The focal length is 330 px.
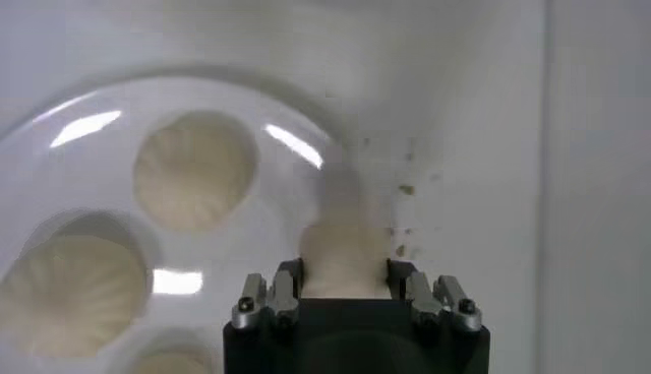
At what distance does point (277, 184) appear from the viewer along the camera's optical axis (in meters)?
0.306

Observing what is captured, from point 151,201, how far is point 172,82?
103mm

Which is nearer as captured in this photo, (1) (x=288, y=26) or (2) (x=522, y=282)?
(1) (x=288, y=26)

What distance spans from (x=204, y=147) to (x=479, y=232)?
29.6 centimetres

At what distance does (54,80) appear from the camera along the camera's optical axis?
271 millimetres

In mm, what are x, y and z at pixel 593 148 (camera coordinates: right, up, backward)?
(329, 49, -411)

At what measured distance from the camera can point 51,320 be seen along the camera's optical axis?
253mm

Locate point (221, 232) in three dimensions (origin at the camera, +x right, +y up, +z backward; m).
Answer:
(-0.096, -0.039, -0.294)

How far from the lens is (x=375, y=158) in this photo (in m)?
0.339

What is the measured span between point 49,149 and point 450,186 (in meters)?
0.364

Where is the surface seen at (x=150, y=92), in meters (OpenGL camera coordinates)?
(-0.150, 0.080, -0.277)

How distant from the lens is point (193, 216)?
285 millimetres

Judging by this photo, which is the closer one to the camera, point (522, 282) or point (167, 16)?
point (167, 16)

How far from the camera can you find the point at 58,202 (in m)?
0.262

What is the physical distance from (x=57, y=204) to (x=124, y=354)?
0.132m

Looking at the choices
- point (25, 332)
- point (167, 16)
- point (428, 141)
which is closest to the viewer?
point (25, 332)

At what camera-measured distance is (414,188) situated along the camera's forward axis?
1.144 feet

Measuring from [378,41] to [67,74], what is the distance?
11.17 inches

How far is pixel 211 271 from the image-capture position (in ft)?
0.957

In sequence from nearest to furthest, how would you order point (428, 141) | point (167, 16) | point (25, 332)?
point (25, 332) → point (167, 16) → point (428, 141)

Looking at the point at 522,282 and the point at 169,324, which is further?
the point at 522,282

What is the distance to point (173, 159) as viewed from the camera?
280mm

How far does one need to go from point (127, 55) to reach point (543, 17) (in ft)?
1.490
